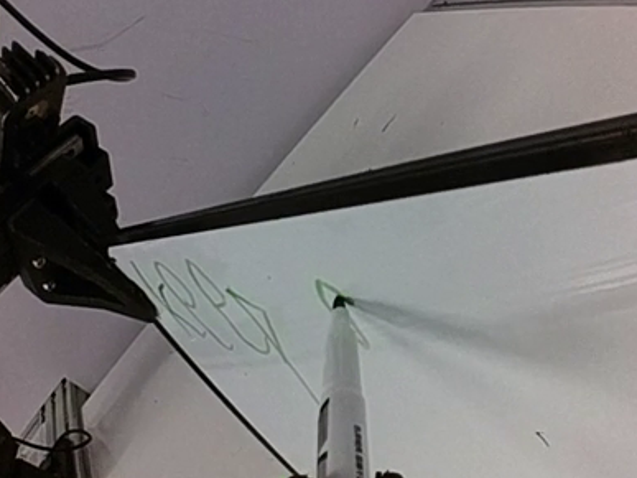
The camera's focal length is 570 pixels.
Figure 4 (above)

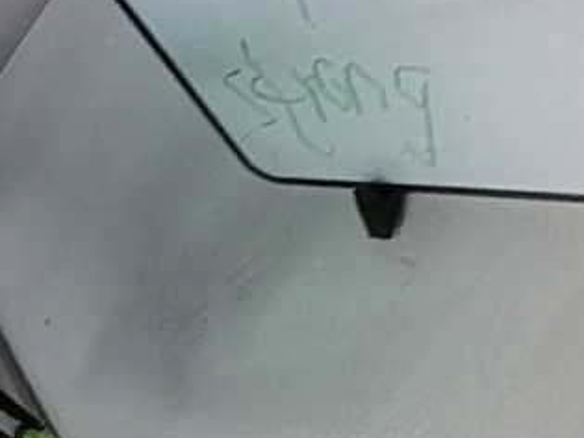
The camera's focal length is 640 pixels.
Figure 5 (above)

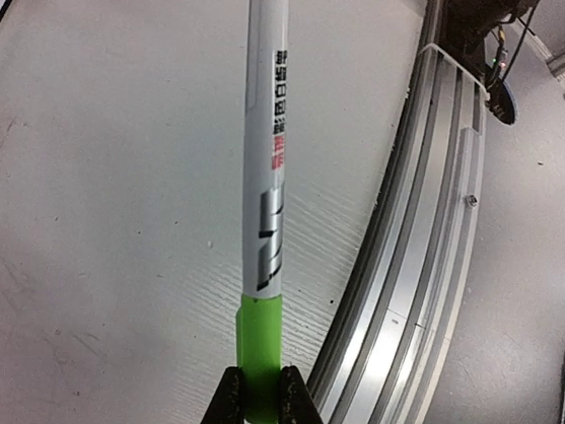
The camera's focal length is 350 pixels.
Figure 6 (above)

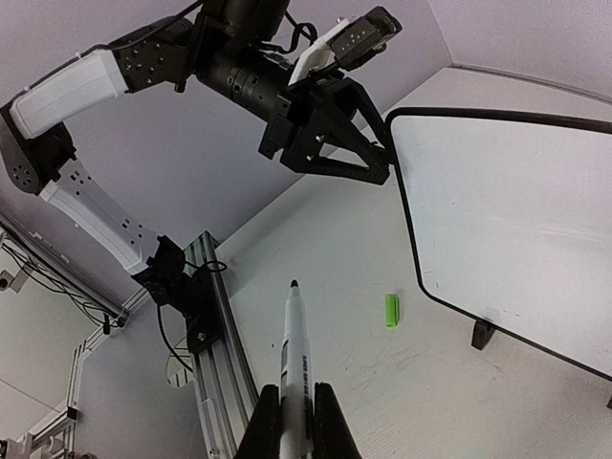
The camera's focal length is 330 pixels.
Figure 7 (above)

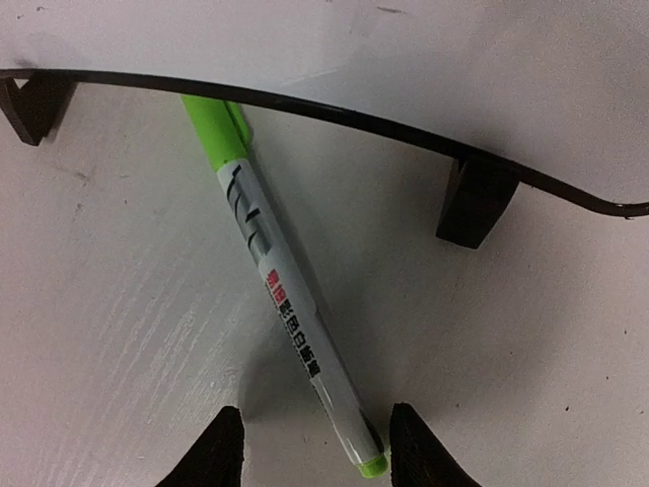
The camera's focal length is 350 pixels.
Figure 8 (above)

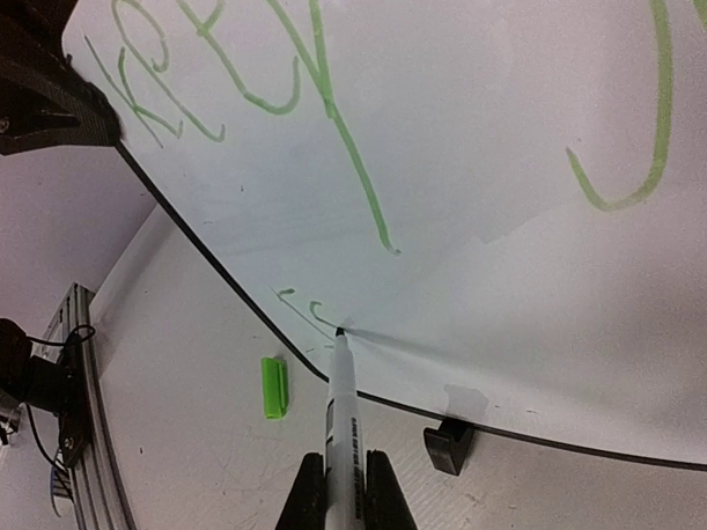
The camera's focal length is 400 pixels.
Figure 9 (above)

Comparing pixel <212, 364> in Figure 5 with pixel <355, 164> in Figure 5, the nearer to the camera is pixel <355, 164> in Figure 5.
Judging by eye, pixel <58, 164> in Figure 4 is 10.4 inches from the camera.
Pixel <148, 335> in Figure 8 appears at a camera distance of 4.0 inches.
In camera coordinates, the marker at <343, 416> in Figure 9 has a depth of 4.2 inches.
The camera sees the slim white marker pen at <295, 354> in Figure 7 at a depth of 4.2 inches.
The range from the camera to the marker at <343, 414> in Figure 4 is 4.4 inches.
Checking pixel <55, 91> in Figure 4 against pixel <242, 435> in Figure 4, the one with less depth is pixel <55, 91> in Figure 4.
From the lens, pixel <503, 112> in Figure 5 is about 9.6 inches away.
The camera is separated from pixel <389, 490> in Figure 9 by 3.0 inches.
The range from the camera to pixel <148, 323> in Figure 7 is 25.8 inches.
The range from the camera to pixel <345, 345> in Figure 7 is 15.1 inches.
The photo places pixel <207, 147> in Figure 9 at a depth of 3.9 inches.
